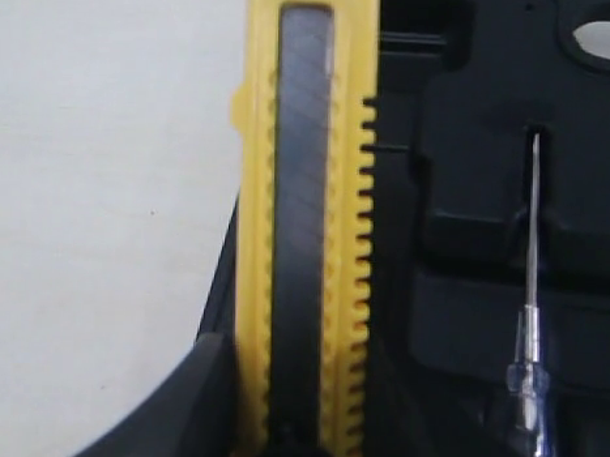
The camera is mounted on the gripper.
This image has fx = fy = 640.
Tell me how far into the scene the knife located at (307, 196) sits, measured from the camera. (in inches) Tell me briefly. -> Measured from the camera, the knife located at (307, 196) is 4.2 in away.
Give the depth of the spot at (73, 328) relative to the camera. (in inches) Tell me briefly. -> The depth of the spot at (73, 328) is 7.8 in.
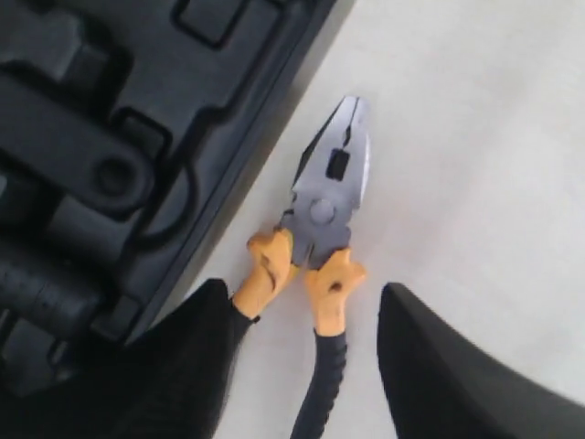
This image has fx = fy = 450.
Tell me how far into the scene the pliers located at (329, 197) sits, measured from the camera. (in inches) Tell me briefly. -> Measured from the camera, the pliers located at (329, 197) is 6.4 in away.
Give the depth of the spot at (350, 155) relative to the camera. (in inches) Tell me briefly. -> The depth of the spot at (350, 155) is 6.3 in.
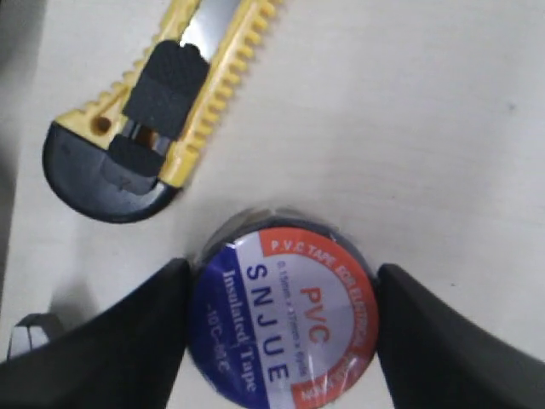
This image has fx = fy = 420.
Tell me how far into the scene the worktop located at (408, 110) sits, measured from the camera. (in inches) Tell me briefly. -> Measured from the camera, the worktop located at (408, 110) is 4.7 in away.
Give the depth of the yellow-black utility knife located at (162, 94) relative to the camera. (in inches) Tell me briefly. -> The depth of the yellow-black utility knife located at (162, 94) is 4.1 in.
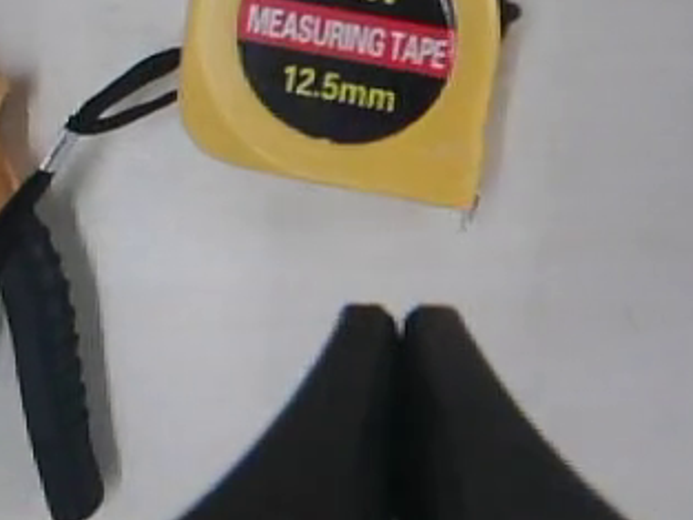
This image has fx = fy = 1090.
Tell me how far into the scene the yellow tape measure located at (346, 43) sits, measured from the camera. (in inches) Tell me briefly. -> Measured from the camera, the yellow tape measure located at (346, 43) is 7.7 in away.
Give the depth of the spot at (468, 94) relative to the camera. (in inches) Tell me briefly. -> The depth of the spot at (468, 94) is 7.7 in.
